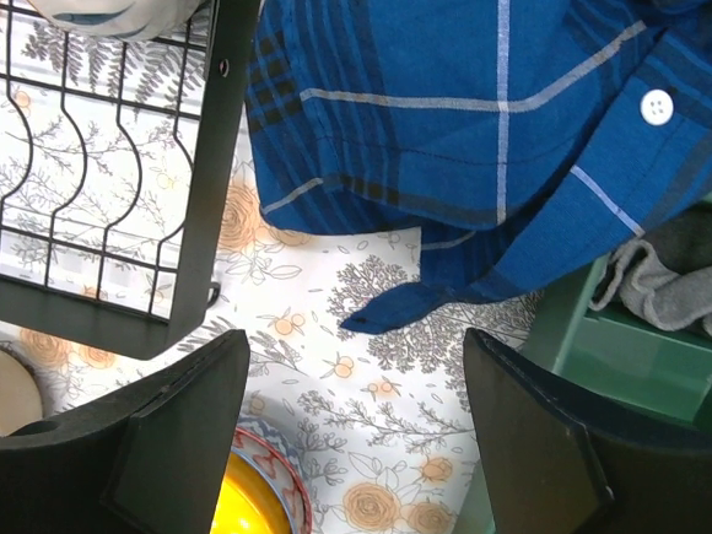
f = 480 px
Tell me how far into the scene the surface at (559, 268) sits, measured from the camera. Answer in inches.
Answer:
7.0 in
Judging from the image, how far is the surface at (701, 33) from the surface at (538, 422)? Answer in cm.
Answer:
23.2 cm
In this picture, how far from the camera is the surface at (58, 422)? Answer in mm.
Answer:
77 mm
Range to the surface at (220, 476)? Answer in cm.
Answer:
11.9 cm
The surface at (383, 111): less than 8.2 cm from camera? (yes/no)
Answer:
no
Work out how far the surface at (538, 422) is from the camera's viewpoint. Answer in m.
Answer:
0.087 m
